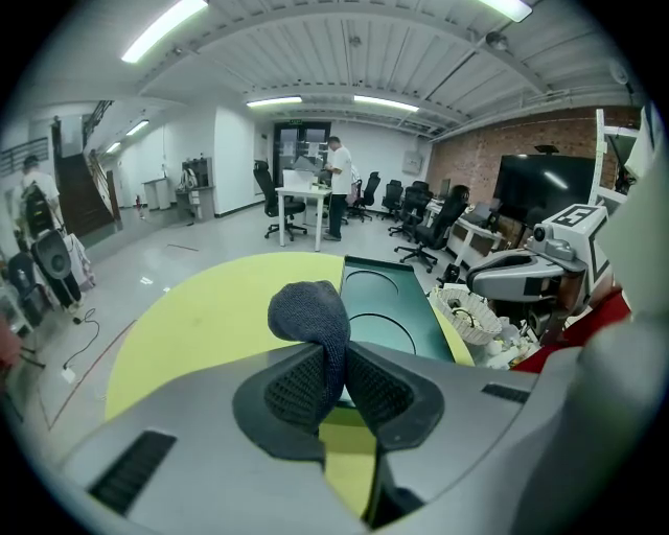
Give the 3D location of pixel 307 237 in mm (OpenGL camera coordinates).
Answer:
(-379, 429, -2460)

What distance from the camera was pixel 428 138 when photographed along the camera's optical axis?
374.4 cm

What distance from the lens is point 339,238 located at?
2522mm

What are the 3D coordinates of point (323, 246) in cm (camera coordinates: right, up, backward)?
(-12.4, 27.6, -230.5)

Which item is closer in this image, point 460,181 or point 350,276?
point 350,276

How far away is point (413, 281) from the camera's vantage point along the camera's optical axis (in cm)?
26.4

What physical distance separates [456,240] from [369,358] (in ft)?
11.63

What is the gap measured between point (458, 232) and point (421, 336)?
344.7 centimetres

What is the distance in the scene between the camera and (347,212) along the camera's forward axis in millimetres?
4295

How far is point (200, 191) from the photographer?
2455 millimetres

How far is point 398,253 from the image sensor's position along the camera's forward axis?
7.946 feet

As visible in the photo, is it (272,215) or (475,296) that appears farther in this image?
(272,215)

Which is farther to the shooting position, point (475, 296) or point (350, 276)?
point (475, 296)

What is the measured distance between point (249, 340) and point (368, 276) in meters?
0.22

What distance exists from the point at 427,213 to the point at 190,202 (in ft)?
16.59

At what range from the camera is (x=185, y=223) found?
2594 mm

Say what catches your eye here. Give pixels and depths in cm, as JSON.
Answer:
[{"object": "box", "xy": [387, 308], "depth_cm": 20.7}, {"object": "cloth", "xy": [310, 315], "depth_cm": 9.9}, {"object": "person", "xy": [337, 183], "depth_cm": 213.8}]

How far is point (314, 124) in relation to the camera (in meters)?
4.03
